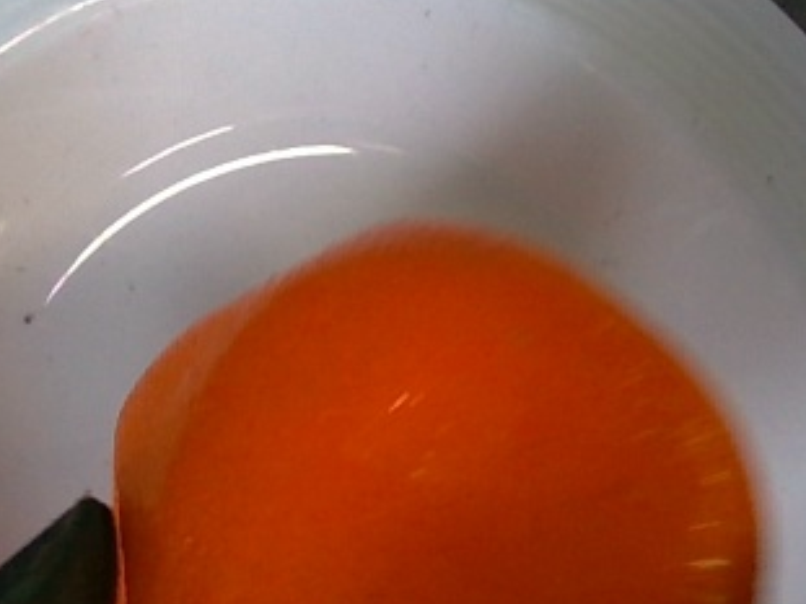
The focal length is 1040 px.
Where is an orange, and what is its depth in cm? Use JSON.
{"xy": [434, 504], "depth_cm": 8.9}
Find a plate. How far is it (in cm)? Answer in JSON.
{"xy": [71, 68], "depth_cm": 14.1}
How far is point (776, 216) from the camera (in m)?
0.171
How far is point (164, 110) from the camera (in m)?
0.151
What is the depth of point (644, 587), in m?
0.089
